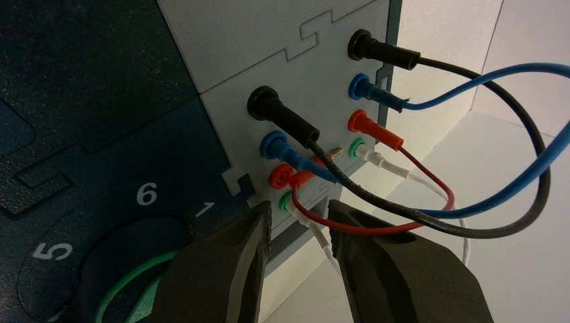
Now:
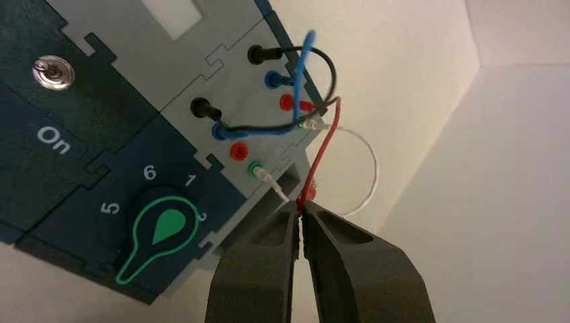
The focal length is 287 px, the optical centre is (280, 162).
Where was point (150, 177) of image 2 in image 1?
[146, 201]
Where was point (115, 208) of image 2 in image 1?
[65, 251]
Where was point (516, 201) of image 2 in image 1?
[471, 254]
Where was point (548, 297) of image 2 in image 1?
out of view
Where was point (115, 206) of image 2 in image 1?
[64, 247]
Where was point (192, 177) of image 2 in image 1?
[209, 205]
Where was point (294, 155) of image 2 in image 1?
[331, 187]
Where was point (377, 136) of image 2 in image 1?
hidden
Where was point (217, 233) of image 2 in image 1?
hidden
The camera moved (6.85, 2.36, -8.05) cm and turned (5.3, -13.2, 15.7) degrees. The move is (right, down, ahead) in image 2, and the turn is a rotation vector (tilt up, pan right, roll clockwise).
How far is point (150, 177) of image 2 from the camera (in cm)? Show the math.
Match in image 1: (146, 201)
Lens distortion: small
Without the rotation = (146, 201) rotated by (-5.3, 13.2, -15.7) degrees = (235, 249)
Parallax in x = 235 - 150 = 85 px
Pixels from centre = 235 - 280 = -45 px
Depth = (focal length * move right - pixels from centre * move ahead) / parallax = (287 * 6.85 - (-45) * (-8.05)) / 85 = (1965.95 - 362.25) / 85 = 1603.7 / 85 = 18.9 cm
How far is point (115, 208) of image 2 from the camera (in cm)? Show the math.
Match in image 1: (65, 251)
Lens distortion: small
Without the rotation = (65, 251) rotated by (-5.3, 13.2, -15.7) degrees = (179, 311)
Parallax in y = 311 - 208 = 103 px
Pixels from centre = 311 - 162 = 149 px
Depth = (focal length * move down - pixels from centre * move ahead) / parallax = (287 * 2.36 - 149 * (-8.05)) / 103 = (677.32 - (-1199.45)) / 103 = 1876.77 / 103 = 18.2 cm
